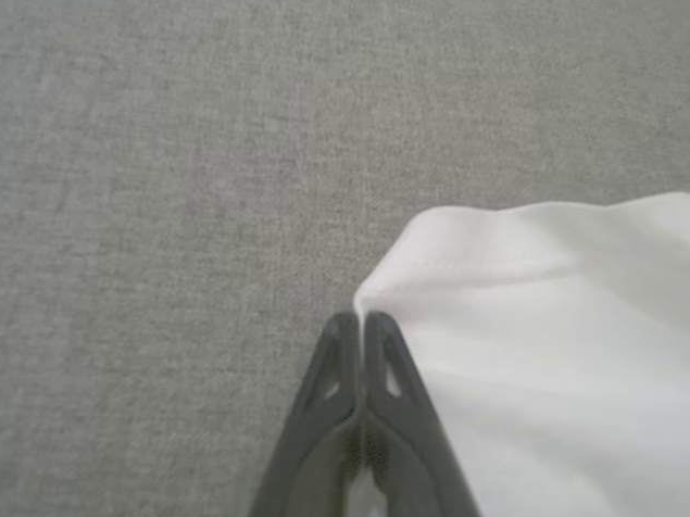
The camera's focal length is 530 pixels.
how much farther the white sleeve located at (598,356) is than pixel (132,456) ... 20 mm
viewer distance to pixel (638,34) ... 183 mm
pixel (650,330)-pixel (126,451) closer to camera ... pixel (126,451)
pixel (444,61) depth value ... 153 mm
